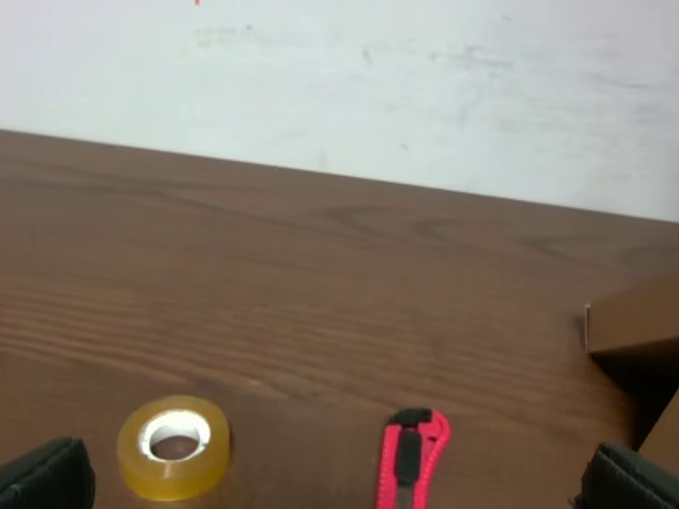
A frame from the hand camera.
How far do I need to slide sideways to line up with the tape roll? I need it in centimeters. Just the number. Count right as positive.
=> -8.7
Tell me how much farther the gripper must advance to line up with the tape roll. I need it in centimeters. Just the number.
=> 15.5
